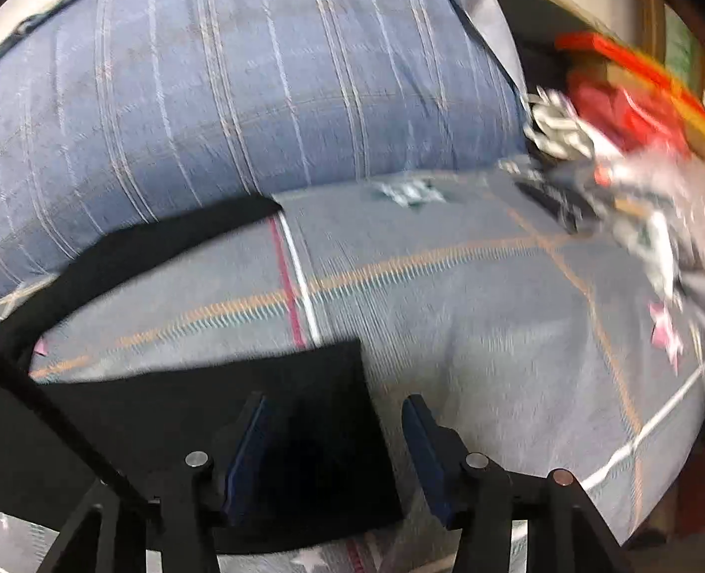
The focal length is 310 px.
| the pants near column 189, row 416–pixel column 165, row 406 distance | 2 centimetres |
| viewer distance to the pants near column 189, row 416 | 15 centimetres |
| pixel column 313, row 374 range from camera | 18 centimetres |
